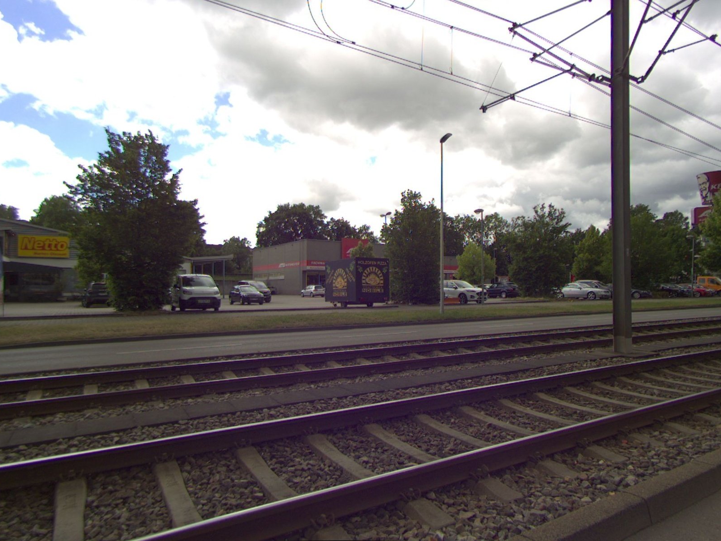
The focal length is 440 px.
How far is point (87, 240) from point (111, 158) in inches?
140

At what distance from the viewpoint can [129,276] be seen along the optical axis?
61.6 ft

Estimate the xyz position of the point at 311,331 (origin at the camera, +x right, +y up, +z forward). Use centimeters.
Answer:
(-163, -194, 1454)

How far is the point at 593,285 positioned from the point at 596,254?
32.7 meters

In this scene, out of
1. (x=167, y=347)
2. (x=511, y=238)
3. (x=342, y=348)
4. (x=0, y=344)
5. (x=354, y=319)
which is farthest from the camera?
(x=511, y=238)

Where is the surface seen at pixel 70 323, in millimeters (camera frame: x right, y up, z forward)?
(-9338, -1635, 13946)

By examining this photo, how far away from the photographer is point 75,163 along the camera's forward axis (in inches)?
729

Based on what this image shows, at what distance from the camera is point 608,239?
9.43 m

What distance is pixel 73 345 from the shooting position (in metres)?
11.5

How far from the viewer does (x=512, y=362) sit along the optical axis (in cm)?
762

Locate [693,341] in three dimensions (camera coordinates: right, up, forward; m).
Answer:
(7.67, -1.58, 10.54)

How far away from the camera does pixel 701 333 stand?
11671 millimetres

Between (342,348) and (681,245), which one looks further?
(681,245)

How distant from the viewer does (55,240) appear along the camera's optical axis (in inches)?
1575

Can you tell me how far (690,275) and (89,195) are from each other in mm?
62136

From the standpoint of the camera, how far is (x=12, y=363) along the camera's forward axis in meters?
8.35

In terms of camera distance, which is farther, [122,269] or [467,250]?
[467,250]

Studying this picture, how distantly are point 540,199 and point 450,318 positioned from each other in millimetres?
21647

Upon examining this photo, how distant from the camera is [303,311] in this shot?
61.9 feet

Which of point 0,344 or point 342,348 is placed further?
point 0,344

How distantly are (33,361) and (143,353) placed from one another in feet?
6.63

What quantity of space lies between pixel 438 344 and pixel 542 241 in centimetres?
3188

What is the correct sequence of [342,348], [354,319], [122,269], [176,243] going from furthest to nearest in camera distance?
[122,269] > [176,243] > [354,319] > [342,348]
